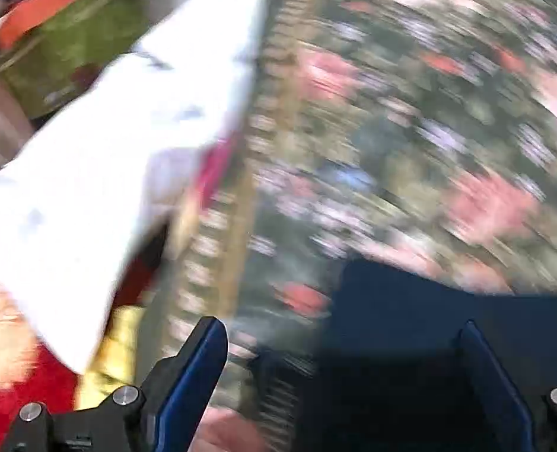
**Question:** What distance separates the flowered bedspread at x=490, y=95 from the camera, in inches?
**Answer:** 8.8 inches

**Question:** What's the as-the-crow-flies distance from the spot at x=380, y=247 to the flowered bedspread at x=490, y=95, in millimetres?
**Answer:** 147 millimetres

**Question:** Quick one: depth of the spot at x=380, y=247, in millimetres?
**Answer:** 205 millimetres

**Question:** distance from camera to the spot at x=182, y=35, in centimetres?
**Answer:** 37.2 centimetres

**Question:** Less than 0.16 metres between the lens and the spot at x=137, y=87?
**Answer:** nope

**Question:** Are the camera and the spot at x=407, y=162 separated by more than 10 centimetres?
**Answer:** yep

